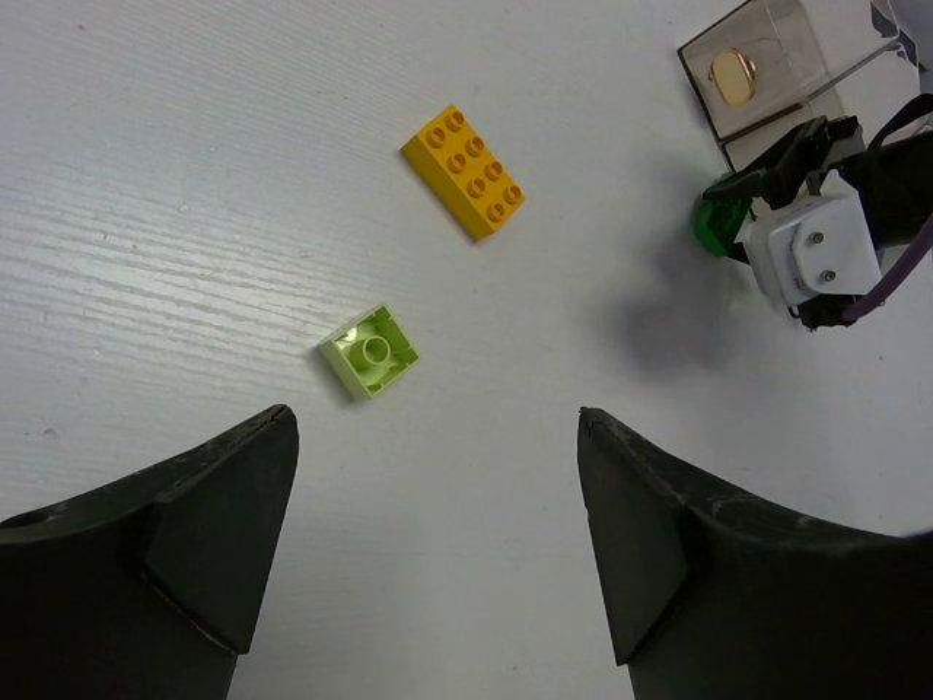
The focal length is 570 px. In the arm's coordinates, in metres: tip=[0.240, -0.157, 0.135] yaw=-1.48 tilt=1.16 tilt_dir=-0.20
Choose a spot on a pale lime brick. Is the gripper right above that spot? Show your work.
Pale lime brick: pixel (372, 350)
Where the gripper would land: (290, 436)
Error right in the image ≈ 0.031 m
Error up in the image ≈ 0.039 m
Image right, in the arm's axes = (cos(yaw), sin(yaw)) = (cos(-1.48), sin(-1.48)) = (0.091, -0.996)
Image up, in the arm's axes = (-sin(yaw), cos(yaw)) = (0.996, 0.091)
Move = error right × image right + error up × image up = 0.031 × (0.091, -0.996) + 0.039 × (0.996, 0.091) = (0.042, -0.027) m
New position = tip + move = (0.240, -0.157) + (0.042, -0.027) = (0.282, -0.184) m
Length of the move = √(0.042² + (-0.027)²) = 0.050 m
Lined up (within 0.02 m)? 0.050 ≥ 0.02, so no
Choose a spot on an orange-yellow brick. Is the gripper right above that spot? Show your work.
Orange-yellow brick: pixel (465, 171)
Where the gripper would land: (290, 436)
Error right in the image ≈ 0.075 m
Error up in the image ≈ 0.136 m
Image right, in the arm's axes = (cos(yaw), sin(yaw)) = (cos(-1.48), sin(-1.48)) = (0.091, -0.996)
Image up, in the arm's axes = (-sin(yaw), cos(yaw)) = (0.996, 0.091)
Move = error right × image right + error up × image up = 0.075 × (0.091, -0.996) + 0.136 × (0.996, 0.091) = (0.142, -0.062) m
New position = tip + move = (0.240, -0.157) + (0.142, -0.062) = (0.382, -0.219) m
Length of the move = √(0.142² + (-0.062)²) = 0.155 m
Lined up (within 0.02 m)? 0.155 ≥ 0.02, so no
